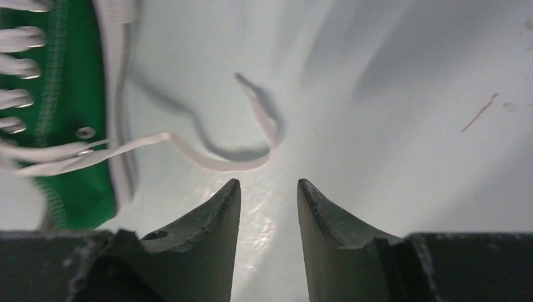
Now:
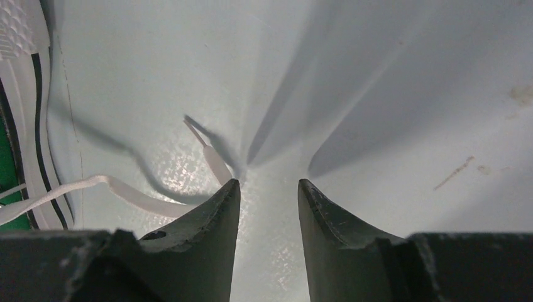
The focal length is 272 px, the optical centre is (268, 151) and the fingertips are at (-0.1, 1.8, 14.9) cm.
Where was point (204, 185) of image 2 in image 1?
[250, 141]
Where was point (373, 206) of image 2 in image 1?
[403, 152]
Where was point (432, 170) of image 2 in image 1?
[458, 109]
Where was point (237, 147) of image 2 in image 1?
[280, 99]
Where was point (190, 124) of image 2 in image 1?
[240, 81]
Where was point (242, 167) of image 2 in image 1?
[284, 118]
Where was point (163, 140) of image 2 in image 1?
[216, 98]
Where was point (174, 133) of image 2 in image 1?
[226, 90]
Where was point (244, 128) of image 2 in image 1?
[286, 79]
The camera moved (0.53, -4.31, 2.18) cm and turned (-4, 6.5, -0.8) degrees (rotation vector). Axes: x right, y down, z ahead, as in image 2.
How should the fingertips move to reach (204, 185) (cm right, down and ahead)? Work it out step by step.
In image 1: (250, 141)
Lens distortion: small
Without the rotation = (250, 141) rotated by (4, -6.5, 0.8) degrees = (219, 121)
Shift in y = 121 - 185 = -64 px
Pixels from centre = 121 - 151 = -30 px
Depth = (focal length · move down - pixels from centre · move ahead) / shift = (272 · (-4.31) - (-30) · 2.18) / (-64) = (-1172.32 - (-65.4)) / (-64) = -1106.92 / (-64) = 17.3 cm
Right of the camera = (x - centre x) · depth / focal length = (204 - 268) · 17.3 / 272 = -4.1 cm
Down from the camera = (y - centre y) · depth / focal length = (185 - 151) · 17.3 / 272 = 2.2 cm
From the fingertips = (right, down, depth) - fingertips = (-4.1, 2.2, 17.3) - (-0.1, 1.8, 14.9) = (-4.0, 0.4, 2.4) cm
Between the fingers? no
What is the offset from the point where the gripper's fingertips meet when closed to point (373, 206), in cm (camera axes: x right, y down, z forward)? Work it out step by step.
In image 1: (403, 152)
Lens distortion: small
Without the rotation = (403, 152) rotated by (4, -6.5, 0.8) degrees = (367, 135)
Shift in y = 135 - 206 = -71 px
Pixels from centre = 135 - 151 = -16 px
Depth = (focal length · move down - pixels from centre · move ahead) / shift = (272 · (-4.31) - (-16) · 2.18) / (-71) = (-1172.32 - (-34.88)) / (-71) = -1137.44 / (-71) = 16.0 cm
Right of the camera = (x - centre x) · depth / focal length = (373 - 268) · 16.0 / 272 = 6.2 cm
Down from the camera = (y - centre y) · depth / focal length = (206 - 151) · 16.0 / 272 = 3.2 cm
From the fingertips = (right, down, depth) - fingertips = (6.2, 3.2, 16.0) - (-0.1, 1.8, 14.9) = (6.3, 1.4, 1.1) cm
Between the fingers? no
